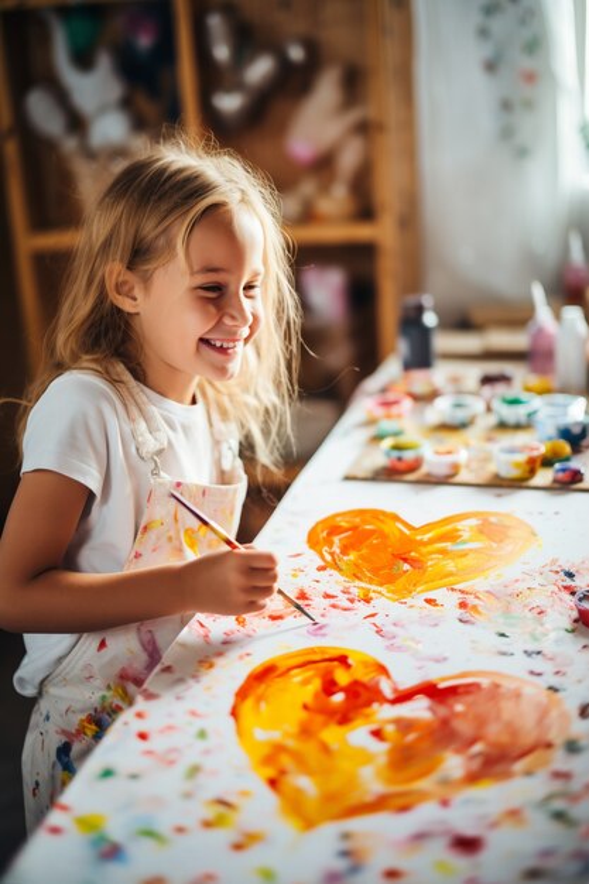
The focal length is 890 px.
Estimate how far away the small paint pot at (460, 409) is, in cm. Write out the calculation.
Opposite edges: (431, 409), (485, 409)
True size: about 10.5 cm
Apparent size = 485 - 431 = 54 px
Depth = focal length * true size / apparent size = 890 * 10.5 / 54 = 173.1 cm
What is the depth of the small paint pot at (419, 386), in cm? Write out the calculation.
Opposite edges: (404, 385), (436, 385)
True size: about 7.1 cm
Apparent size = 436 - 404 = 32 px
Depth = focal length * true size / apparent size = 890 * 7.1 / 32 = 197.5 cm
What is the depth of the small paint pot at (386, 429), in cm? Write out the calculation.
Opposite edges: (373, 433), (404, 426)
True size: about 6.0 cm
Apparent size = sqrt((404 - 373)^2 + (433 - 426)^2) = 32 px
Depth = focal length * true size / apparent size = 890 * 6.0 / 32 = 166.9 cm
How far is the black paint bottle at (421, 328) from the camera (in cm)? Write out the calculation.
Opposite edges: (418, 295), (418, 370)
True size: about 17.4 cm
Apparent size = 370 - 295 = 75 px
Depth = focal length * true size / apparent size = 890 * 17.4 / 75 = 206.5 cm
